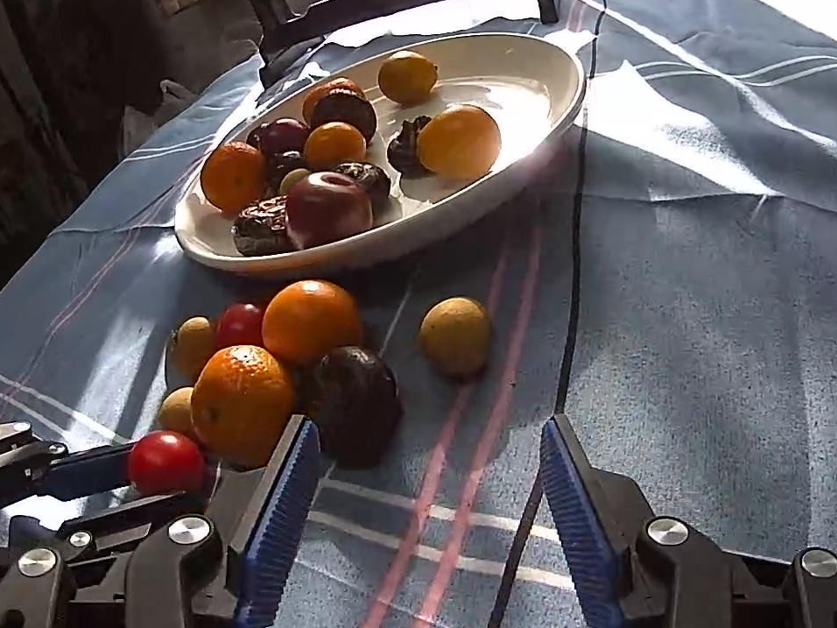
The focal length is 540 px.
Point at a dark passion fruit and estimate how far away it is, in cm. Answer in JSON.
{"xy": [356, 403], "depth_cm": 16.3}
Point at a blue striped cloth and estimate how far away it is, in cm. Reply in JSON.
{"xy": [823, 265], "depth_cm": 16.3}
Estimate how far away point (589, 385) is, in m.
0.17
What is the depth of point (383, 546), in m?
0.15
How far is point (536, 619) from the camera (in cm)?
11.4
